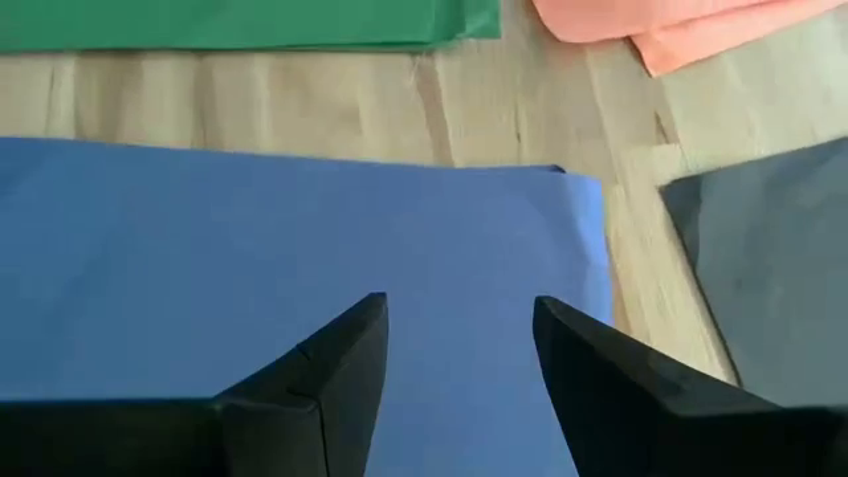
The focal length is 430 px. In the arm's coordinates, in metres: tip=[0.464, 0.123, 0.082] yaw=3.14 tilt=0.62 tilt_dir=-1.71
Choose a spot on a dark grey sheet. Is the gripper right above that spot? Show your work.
Dark grey sheet: pixel (758, 211)
Where the gripper would land: (429, 330)
Gap right in the image ≈ 0.183 m
Gap up in the image ≈ 0.064 m
Image right, in the arm's axes = (cos(yaw), sin(yaw)) = (cos(3.14), sin(3.14)) = (-1.000, 0.002)
Image up, in the arm's axes = (-sin(yaw), cos(yaw)) = (-0.002, -1.000)
Move = gap right × image right + gap up × image up = 0.183 × (-1.000, 0.002) + 0.064 × (-0.002, -1.000) = (-0.183, -0.064) m
New position = tip + move = (0.464, 0.123) + (-0.183, -0.064) = (0.281, 0.059) m
Distance to move = √((-0.183)² + (-0.064)²) = 0.194 m
Lined up (within 0.02 m)? 0.194 ≥ 0.02, so no
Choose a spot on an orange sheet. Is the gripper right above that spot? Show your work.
Orange sheet: pixel (676, 45)
Where the gripper would land: (429, 330)
Gap right in the image ≈ 0.150 m
Gap up in the image ≈ 0.166 m
Image right, in the arm's axes = (cos(yaw), sin(yaw)) = (cos(3.14), sin(3.14)) = (-1.000, 0.002)
Image up, in the arm's axes = (-sin(yaw), cos(yaw)) = (-0.002, -1.000)
Move = gap right × image right + gap up × image up = 0.150 × (-1.000, 0.002) + 0.166 × (-0.002, -1.000) = (-0.150, -0.166) m
New position = tip + move = (0.464, 0.123) + (-0.150, -0.166) = (0.314, -0.043) m
Distance to move = √((-0.150)² + (-0.166)²) = 0.224 m
Lined up (within 0.02 m)? 0.224 ≥ 0.02, so no
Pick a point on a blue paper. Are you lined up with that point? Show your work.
Blue paper: pixel (187, 256)
Where the gripper would land: (429, 330)
Gap right in the image ≈ -0.109 m
Gap up in the image ≈ 0.031 m
Image right, in the arm's axes = (cos(yaw), sin(yaw)) = (cos(3.14), sin(3.14)) = (-1.000, 0.002)
Image up, in the arm's axes = (-sin(yaw), cos(yaw)) = (-0.002, -1.000)
Move = gap right × image right + gap up × image up = -0.109 × (-1.000, 0.002) + 0.031 × (-0.002, -1.000) = (0.109, -0.031) m
New position = tip + move = (0.464, 0.123) + (0.109, -0.031) = (0.573, 0.092) m
Distance to move = √(0.109² + (-0.031)²) = 0.113 m
Lined up (within 0.02 m)? 0.113 ≥ 0.02, so no
